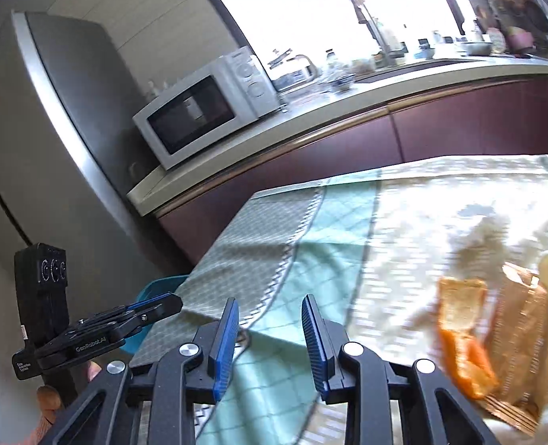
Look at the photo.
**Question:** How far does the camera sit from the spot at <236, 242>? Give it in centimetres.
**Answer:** It's roughly 36.3 cm from the lens.

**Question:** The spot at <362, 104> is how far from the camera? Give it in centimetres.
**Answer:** 53.4 cm from the camera.

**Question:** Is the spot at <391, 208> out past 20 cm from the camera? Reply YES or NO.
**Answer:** YES

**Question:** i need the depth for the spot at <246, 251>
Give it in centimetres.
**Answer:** 33.1 cm or so.

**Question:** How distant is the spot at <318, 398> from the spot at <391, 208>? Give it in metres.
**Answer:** 0.222 m or so.

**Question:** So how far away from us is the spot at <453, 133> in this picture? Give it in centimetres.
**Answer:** 55.3 cm or so.

